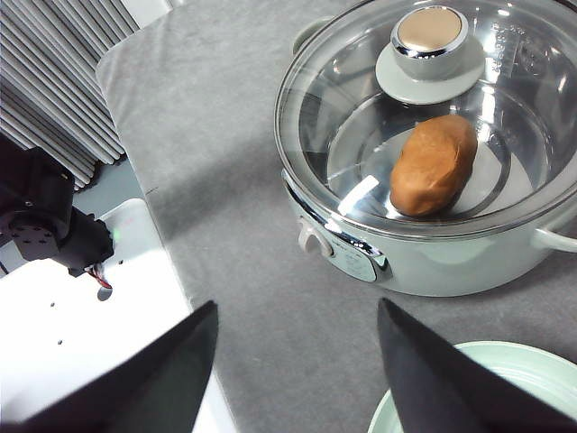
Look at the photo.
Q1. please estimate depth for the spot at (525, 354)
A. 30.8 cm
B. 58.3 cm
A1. A.

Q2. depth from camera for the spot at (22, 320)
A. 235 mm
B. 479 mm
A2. B.

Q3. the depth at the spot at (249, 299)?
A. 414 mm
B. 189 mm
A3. A.

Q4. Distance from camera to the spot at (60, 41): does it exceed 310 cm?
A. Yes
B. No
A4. B.

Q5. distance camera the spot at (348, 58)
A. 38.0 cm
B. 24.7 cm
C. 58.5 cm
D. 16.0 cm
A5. A.

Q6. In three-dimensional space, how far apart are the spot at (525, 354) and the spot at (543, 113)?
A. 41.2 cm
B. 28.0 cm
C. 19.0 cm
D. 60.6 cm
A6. C.

